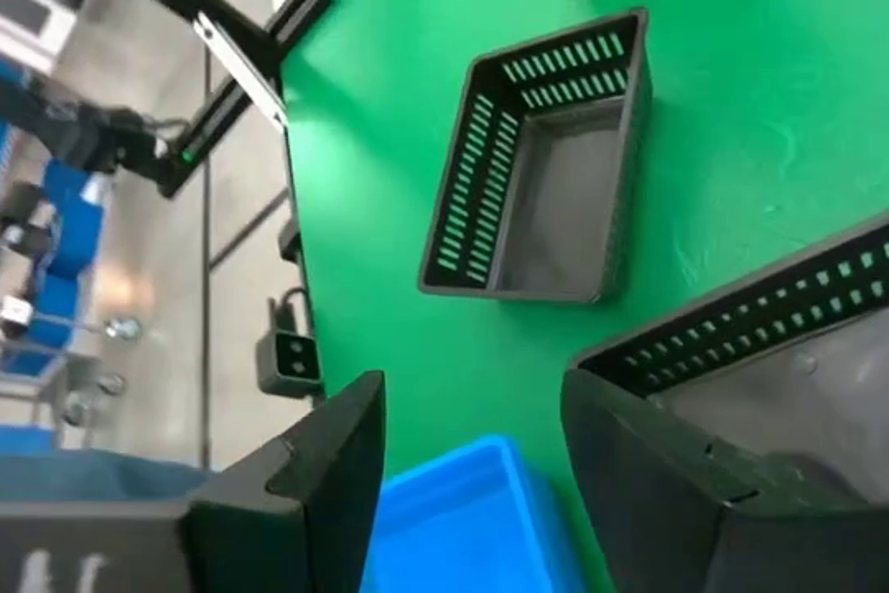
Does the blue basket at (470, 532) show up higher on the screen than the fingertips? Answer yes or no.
no
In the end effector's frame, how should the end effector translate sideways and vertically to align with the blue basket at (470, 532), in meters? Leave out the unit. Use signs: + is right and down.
0.015, 0.172
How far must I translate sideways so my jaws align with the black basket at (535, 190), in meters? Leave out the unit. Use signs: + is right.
0.061
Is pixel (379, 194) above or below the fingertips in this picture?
above
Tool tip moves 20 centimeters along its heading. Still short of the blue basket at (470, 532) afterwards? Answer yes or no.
no
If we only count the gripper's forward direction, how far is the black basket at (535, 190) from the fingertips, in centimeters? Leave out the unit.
24.9
